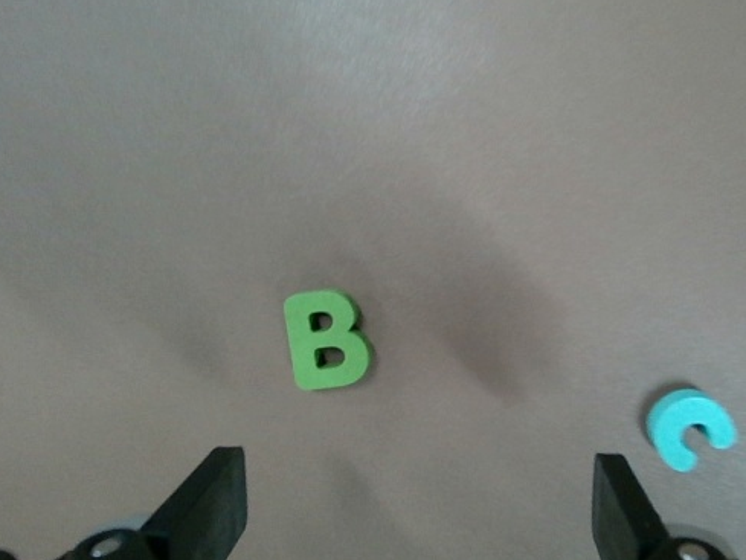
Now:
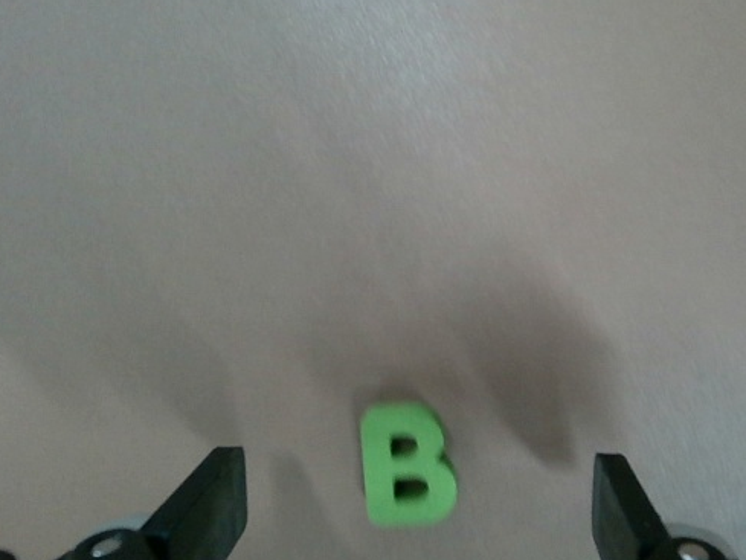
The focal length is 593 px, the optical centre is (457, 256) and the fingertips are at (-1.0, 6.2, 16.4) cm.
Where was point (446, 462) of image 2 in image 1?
[359, 335]
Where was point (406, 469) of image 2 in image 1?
[325, 341]
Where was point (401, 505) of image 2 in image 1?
[322, 371]
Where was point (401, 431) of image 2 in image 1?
[319, 309]
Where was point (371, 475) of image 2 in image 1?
[295, 347]
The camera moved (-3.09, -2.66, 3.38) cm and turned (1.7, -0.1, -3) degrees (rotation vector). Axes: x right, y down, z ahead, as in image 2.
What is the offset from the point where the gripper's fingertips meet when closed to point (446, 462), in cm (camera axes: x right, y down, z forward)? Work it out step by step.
Match in image 1: (359, 335)
Lens distortion: small
Without the rotation = (359, 335) rotated by (-1.7, 0.1, 3) degrees = (355, 348)
Shift in y = 348 - 462 = -114 px
Pixels from centre = 348 - 256 = 92 px
Depth = (focal length * move down - pixels from centre * move ahead) / shift = (593 * (-2.66) - 92 * 3.38) / (-114) = (-1577.38 - 310.96) / (-114) = -1888.34 / (-114) = 16.6 cm
Right of the camera = (x - centre x) * depth / focal length = (446 - 457) * 16.6 / 593 = -0.3 cm
Down from the camera = (y - centre y) * depth / focal length = (462 - 256) * 16.6 / 593 = 5.8 cm
Offset = (right, down, depth) - fingertips = (-0.3, 5.8, 16.6) - (-1.0, 6.2, 16.4) = (0.7, -0.4, 0.2) cm
If I closed now, would that point be between the fingertips? yes
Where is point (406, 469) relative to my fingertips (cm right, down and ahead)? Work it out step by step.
Match in image 1: (325, 341)
Lens distortion: small
Without the rotation = (325, 341) rotated by (-1.7, 0.1, 3) degrees = (321, 352)
Shift in y = 352 - 469 = -117 px
Pixels from centre = 352 - 256 = 96 px
Depth = (focal length * move down - pixels from centre * move ahead) / shift = (593 * (-2.66) - 96 * 3.38) / (-117) = (-1577.38 - 324.48) / (-117) = -1901.86 / (-117) = 16.3 cm
Right of the camera = (x - centre x) * depth / focal length = (406 - 457) * 16.3 / 593 = -1.4 cm
Down from the camera = (y - centre y) * depth / focal length = (469 - 256) * 16.3 / 593 = 5.9 cm
Offset = (right, down, depth) - fingertips = (-1.4, 5.9, 16.3) - (-1.0, 6.2, 16.4) = (-0.4, -0.3, -0.1) cm
If I closed now, would that point be between the fingertips? yes
